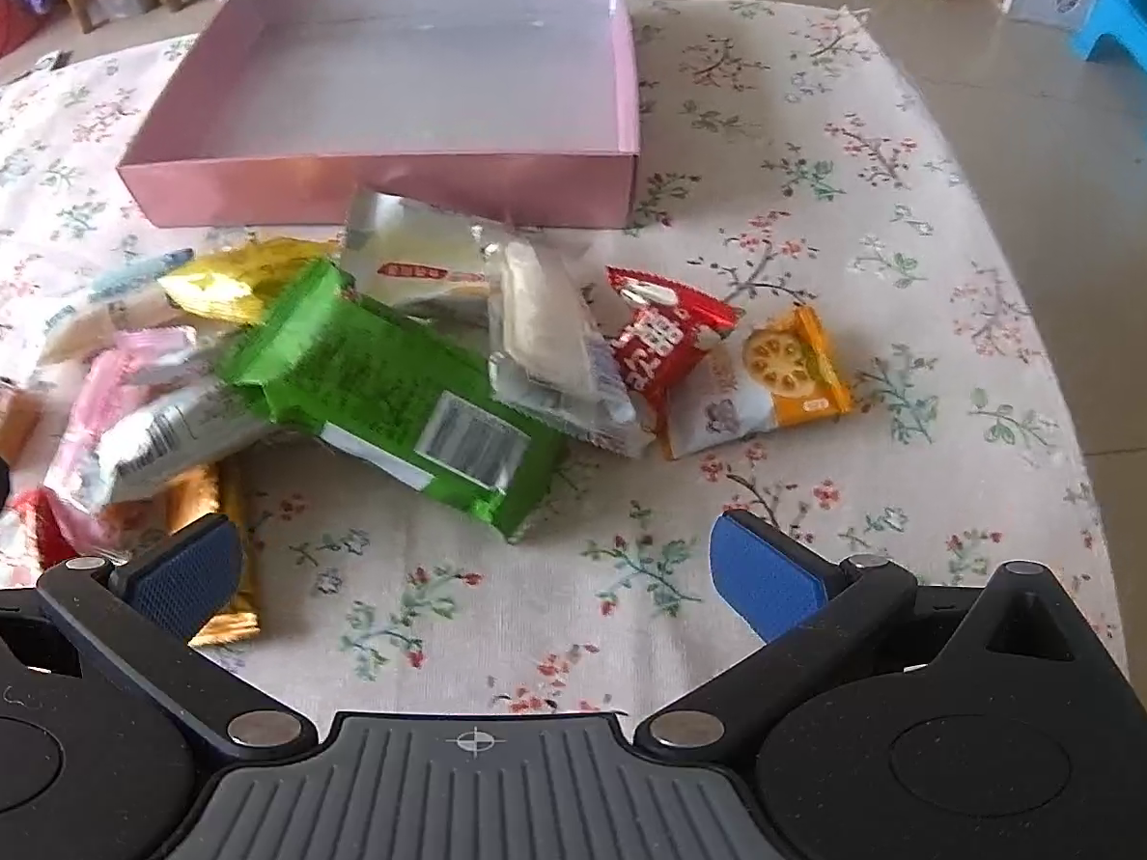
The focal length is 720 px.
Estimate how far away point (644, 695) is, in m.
0.21
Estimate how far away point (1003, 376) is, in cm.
24.7
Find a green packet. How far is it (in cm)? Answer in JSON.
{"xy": [334, 364], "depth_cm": 21.6}
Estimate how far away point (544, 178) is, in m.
0.30
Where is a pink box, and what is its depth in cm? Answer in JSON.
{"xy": [474, 86], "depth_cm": 39.0}
